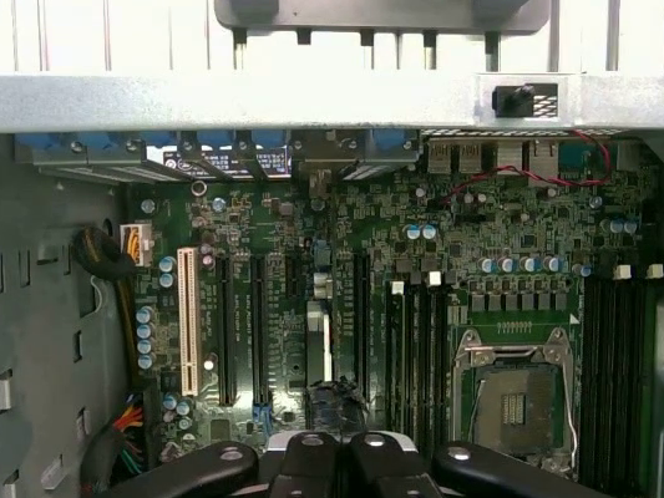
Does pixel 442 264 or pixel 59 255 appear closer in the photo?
pixel 59 255

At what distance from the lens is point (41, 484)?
0.632 ft

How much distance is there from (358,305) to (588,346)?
0.481 feet

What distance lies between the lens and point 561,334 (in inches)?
12.19

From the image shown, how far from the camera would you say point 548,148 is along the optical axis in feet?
0.891

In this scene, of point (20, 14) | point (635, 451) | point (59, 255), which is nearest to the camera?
point (59, 255)

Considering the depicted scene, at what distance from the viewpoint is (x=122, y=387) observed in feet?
0.933

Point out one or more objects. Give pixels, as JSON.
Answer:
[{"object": "gpu", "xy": [323, 342]}]

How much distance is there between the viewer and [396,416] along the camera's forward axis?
30.2cm

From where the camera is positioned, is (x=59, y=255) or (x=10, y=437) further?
(x=59, y=255)

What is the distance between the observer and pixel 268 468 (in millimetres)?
100

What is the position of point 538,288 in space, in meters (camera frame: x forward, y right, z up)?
(0.305, 0.126, -0.024)

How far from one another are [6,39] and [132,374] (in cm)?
22.0

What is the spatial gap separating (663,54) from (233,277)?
310 mm

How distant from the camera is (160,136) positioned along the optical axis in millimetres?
168

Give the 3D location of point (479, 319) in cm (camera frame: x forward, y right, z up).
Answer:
(30.4, 9.0, -4.3)

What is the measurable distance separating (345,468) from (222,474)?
0.032 meters

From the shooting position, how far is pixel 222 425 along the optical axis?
295 mm
